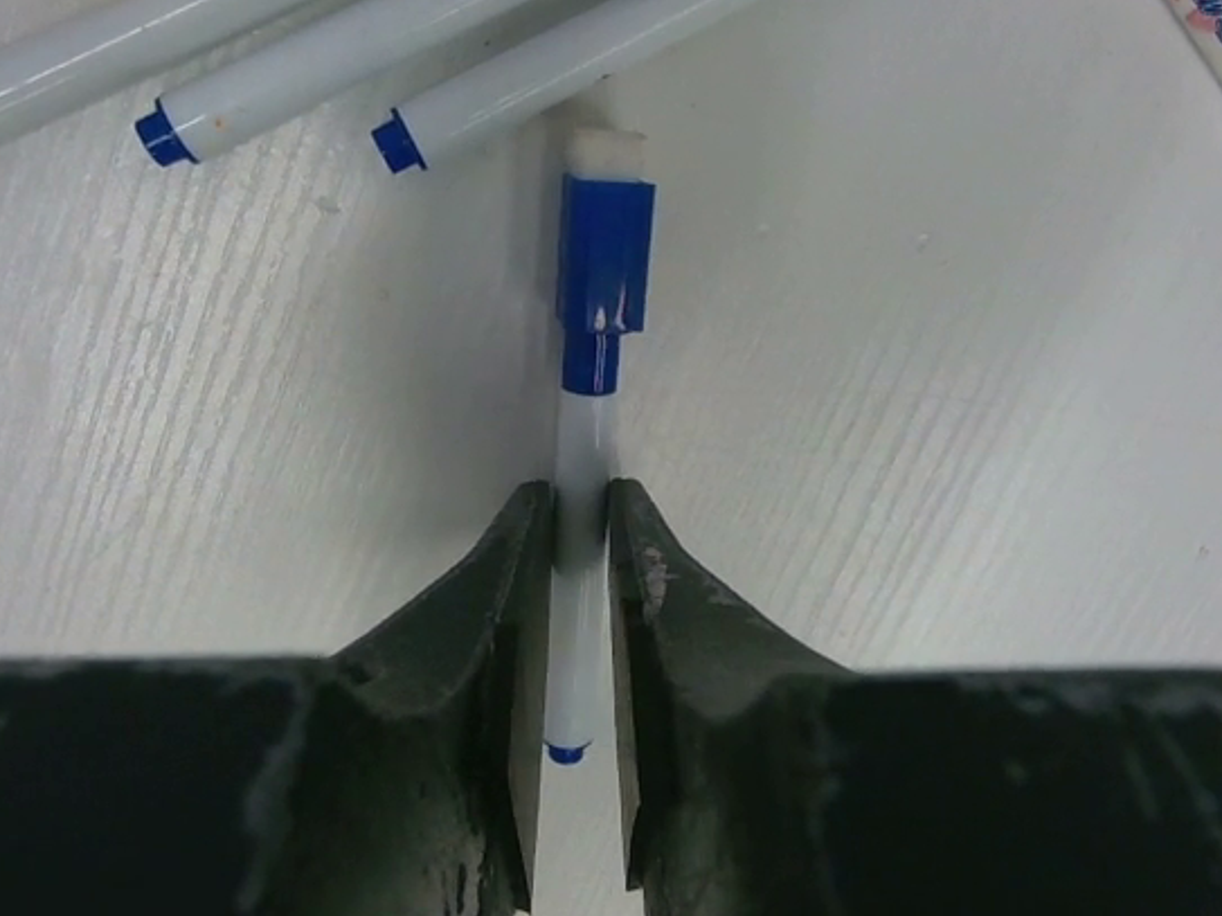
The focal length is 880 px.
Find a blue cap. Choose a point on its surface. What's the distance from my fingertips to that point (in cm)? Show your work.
Where the fingertips would meet: pixel (575, 496), depth ≈ 14.9 cm
Blue cap: pixel (608, 217), depth ≈ 13.0 cm
Ahead = object depth - fingertip depth = 13.0 - 14.9 = -1.9 cm
Right of the fingertips ≈ 0.5 cm
Down from the fingertips ≈ -4.4 cm
Distance = √(ahead² + right² + down²) = √((-1.9)² + 0.5² + (-4.4)²) = 4.8 cm
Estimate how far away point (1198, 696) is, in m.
0.034
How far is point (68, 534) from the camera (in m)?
0.136
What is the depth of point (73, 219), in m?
0.123
